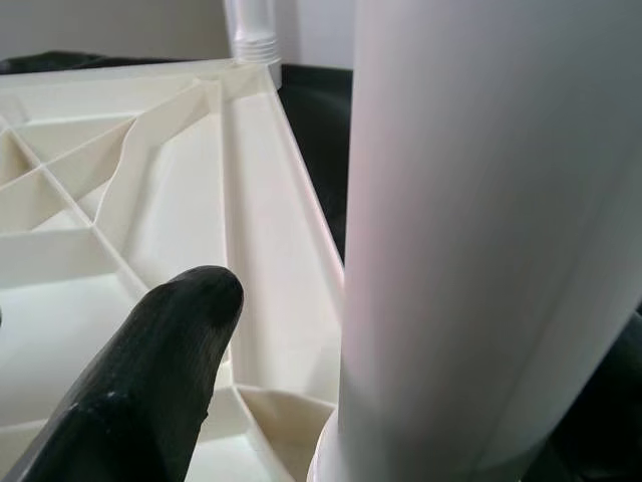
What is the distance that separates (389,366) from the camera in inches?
2.41

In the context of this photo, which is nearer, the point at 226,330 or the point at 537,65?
the point at 537,65

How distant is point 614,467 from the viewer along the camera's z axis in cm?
6.0

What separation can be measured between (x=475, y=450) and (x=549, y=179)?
0.042m

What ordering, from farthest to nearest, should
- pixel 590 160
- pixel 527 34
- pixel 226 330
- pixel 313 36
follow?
1. pixel 313 36
2. pixel 226 330
3. pixel 590 160
4. pixel 527 34

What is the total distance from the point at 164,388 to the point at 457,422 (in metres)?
0.044

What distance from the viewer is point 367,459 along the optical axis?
0.072 metres

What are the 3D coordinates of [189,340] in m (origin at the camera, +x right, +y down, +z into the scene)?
(-0.023, 0.018, 0.070)

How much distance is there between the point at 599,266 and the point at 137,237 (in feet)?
0.764

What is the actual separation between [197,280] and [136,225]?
189 mm

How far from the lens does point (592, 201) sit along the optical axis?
0.063 meters

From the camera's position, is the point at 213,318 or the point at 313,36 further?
the point at 313,36

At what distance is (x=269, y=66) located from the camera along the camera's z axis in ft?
1.610

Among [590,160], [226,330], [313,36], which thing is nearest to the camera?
[590,160]

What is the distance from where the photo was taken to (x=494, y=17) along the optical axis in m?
0.041

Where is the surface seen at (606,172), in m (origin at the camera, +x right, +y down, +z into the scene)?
(0.042, -0.009, 0.060)

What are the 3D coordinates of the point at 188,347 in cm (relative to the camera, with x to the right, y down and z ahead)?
(-2.3, 1.9, 6.9)

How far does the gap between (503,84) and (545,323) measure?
3.0 cm

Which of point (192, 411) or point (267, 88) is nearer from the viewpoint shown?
point (192, 411)

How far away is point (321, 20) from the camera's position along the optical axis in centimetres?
44.3

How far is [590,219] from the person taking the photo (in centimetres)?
6.4

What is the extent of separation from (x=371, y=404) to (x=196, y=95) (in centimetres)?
41.3

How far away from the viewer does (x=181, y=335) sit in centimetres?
6.9
